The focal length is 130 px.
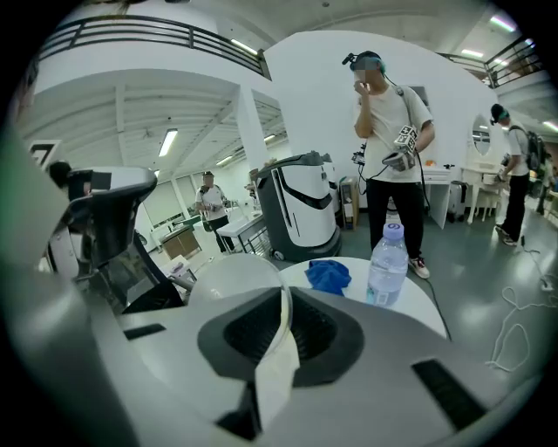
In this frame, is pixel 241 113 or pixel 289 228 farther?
pixel 241 113

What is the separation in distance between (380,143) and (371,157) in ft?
0.343

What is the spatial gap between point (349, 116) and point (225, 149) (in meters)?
4.418

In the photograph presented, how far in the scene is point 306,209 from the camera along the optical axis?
1092 mm

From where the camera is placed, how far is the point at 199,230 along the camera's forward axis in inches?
134.28

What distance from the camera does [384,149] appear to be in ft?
2.027

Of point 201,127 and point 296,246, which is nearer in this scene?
point 296,246

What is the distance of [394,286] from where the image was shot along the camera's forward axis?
0.169m

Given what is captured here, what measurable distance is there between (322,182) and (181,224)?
3.460m

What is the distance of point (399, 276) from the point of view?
16.1cm

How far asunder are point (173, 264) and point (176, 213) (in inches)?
205.51

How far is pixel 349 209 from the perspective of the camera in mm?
1547

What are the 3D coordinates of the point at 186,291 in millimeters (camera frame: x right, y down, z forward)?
(-1053, 740, 1104)

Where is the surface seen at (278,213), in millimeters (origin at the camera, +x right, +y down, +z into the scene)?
(-60, -78, 1234)

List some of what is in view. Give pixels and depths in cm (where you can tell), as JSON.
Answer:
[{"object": "water bottle", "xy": [386, 263]}, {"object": "blue cloth", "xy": [328, 274], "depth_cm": 30.3}]

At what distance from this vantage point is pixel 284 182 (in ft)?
3.526

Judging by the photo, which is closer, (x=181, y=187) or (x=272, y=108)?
(x=272, y=108)

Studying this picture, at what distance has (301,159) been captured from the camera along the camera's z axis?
990mm
